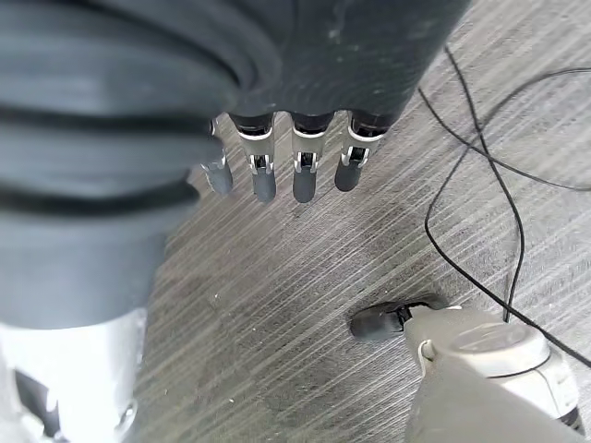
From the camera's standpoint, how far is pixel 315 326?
61.9 cm

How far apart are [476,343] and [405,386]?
0.340 m

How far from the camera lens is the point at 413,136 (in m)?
0.583

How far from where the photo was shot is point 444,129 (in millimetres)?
566

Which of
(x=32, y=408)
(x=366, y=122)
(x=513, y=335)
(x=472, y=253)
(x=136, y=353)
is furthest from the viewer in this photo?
(x=472, y=253)

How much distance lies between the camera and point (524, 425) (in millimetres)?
155

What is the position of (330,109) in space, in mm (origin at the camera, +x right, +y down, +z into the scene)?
(17, -44, 100)

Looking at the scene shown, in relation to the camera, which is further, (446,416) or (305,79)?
(446,416)

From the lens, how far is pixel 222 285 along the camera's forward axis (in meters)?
0.692

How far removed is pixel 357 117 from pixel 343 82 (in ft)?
0.173

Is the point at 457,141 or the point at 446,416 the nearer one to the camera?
the point at 446,416

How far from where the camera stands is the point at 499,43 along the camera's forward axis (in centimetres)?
55.2

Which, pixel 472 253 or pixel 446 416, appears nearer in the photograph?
pixel 446 416

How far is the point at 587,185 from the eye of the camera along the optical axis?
0.489 m

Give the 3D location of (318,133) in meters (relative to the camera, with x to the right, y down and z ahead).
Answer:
(0.020, -0.057, 0.160)

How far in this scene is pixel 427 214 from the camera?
1.855 feet

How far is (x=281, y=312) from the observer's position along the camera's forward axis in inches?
25.34

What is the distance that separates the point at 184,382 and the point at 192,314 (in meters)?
0.163

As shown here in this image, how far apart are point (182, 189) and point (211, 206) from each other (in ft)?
2.212

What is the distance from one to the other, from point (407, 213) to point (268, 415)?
0.520 meters

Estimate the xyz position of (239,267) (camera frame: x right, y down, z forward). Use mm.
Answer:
(-99, 70, 681)

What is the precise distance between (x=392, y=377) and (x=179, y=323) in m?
0.495

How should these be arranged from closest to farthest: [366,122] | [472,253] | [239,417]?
[366,122] < [472,253] < [239,417]
